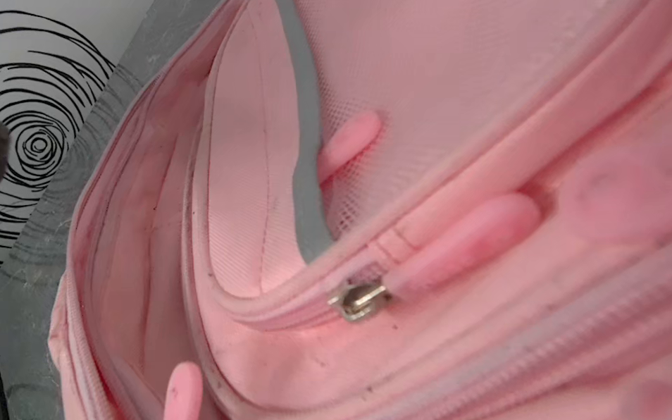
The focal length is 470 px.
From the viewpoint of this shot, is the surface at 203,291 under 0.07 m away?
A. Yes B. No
B.
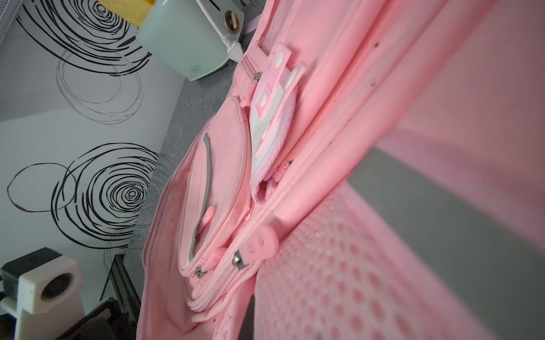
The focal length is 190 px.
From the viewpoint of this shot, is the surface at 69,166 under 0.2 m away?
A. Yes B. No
B.
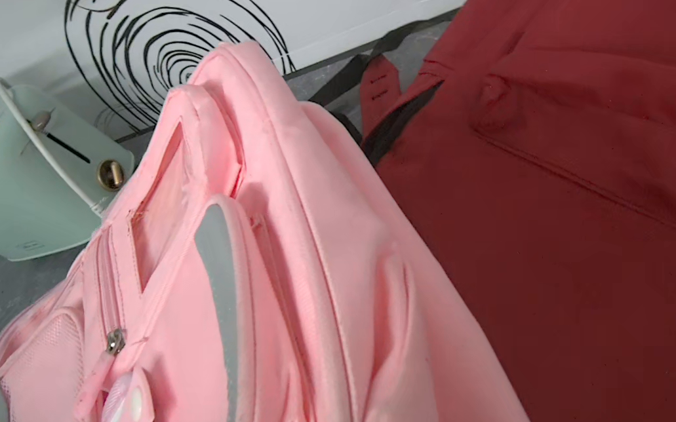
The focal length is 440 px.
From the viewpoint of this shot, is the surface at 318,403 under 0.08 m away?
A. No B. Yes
A.
